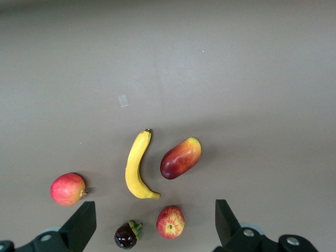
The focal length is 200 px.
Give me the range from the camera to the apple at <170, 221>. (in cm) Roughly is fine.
I'd say 50 centimetres.
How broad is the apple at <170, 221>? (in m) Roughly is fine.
0.07 metres or so.
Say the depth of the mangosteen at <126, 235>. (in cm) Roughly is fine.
It's about 53 centimetres away.
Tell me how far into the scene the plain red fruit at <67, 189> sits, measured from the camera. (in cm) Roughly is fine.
Depth: 49 centimetres.
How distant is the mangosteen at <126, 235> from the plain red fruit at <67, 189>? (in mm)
I'd say 190 millimetres.
